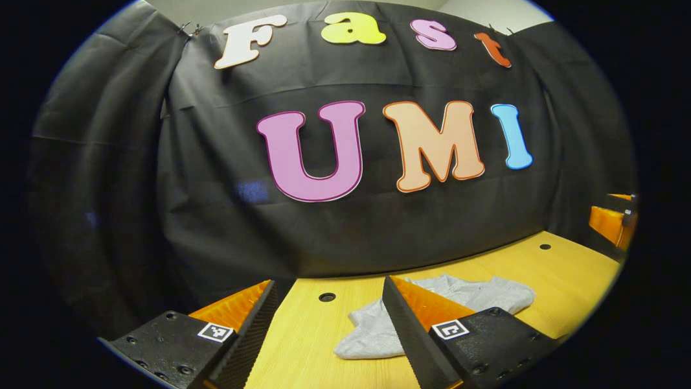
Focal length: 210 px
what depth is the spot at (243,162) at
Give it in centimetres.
50.7 centimetres
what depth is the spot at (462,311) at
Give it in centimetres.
7.8 centimetres
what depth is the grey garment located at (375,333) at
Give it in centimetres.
36.8 centimetres
